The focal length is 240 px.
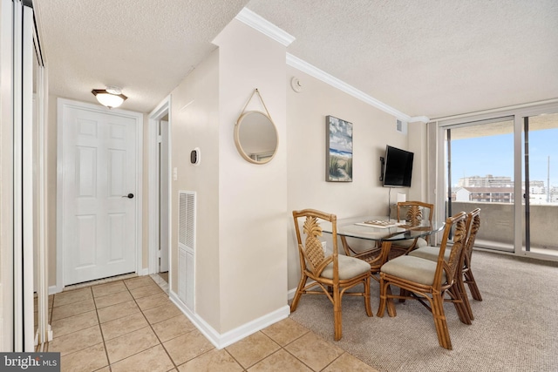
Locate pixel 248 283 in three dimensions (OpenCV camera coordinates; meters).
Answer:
(-0.24, 0.76, 1.89)

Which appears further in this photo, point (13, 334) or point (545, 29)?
point (545, 29)

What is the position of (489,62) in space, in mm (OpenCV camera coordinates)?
(2267, -1333, 2631)

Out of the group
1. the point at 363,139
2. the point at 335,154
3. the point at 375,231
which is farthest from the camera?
the point at 363,139

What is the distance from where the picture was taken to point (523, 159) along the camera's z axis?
13.1ft

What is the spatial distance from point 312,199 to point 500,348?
72.8 inches

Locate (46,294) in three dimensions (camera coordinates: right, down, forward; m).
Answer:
(-1.68, 0.79, 1.77)

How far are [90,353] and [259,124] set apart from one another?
2028 mm

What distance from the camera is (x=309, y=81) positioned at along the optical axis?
9.04 ft

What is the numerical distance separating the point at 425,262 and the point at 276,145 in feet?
5.06

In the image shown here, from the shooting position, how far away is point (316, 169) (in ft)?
9.14

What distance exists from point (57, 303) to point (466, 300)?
3.75m

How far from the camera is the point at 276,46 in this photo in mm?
2107

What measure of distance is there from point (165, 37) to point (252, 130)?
0.85m

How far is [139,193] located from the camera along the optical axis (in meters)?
3.22

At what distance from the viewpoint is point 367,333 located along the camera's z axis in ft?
6.16

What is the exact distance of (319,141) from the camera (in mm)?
2840

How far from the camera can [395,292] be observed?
2721 mm

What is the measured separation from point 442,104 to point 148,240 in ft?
16.0

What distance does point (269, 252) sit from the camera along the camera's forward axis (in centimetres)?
203

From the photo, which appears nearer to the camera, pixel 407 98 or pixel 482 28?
pixel 482 28

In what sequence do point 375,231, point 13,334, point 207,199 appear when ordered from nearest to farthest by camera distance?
point 13,334
point 207,199
point 375,231

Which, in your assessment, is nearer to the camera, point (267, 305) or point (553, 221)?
point (267, 305)
